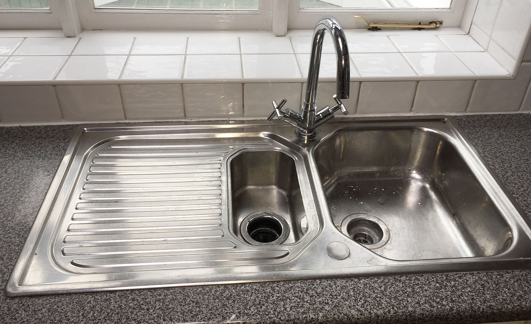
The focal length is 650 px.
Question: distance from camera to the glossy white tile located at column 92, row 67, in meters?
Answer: 1.559m

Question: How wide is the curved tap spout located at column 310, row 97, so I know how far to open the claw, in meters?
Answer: 0.097m

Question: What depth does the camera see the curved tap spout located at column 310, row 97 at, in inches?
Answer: 58.1in

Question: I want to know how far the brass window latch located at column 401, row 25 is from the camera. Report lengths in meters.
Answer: 1.790m

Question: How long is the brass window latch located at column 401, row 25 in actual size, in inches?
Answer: 9.5in

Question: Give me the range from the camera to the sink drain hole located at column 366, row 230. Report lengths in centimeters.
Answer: 156.2cm

